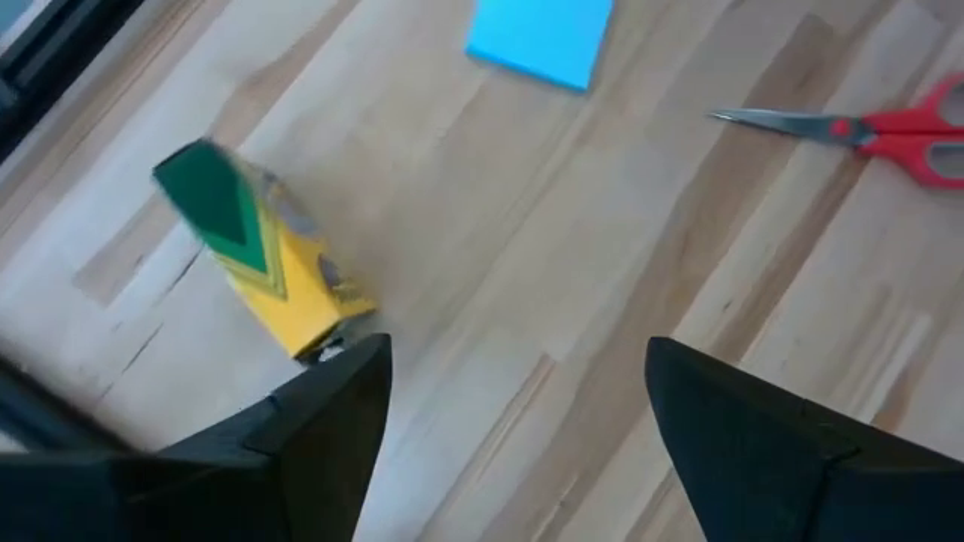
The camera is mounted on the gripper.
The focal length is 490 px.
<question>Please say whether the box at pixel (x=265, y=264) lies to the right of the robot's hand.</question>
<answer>no</answer>
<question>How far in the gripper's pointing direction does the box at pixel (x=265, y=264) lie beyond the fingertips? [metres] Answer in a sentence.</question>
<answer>The forward offset of the box at pixel (x=265, y=264) from the gripper's fingertips along the gripper's axis is 0.098 m.</answer>
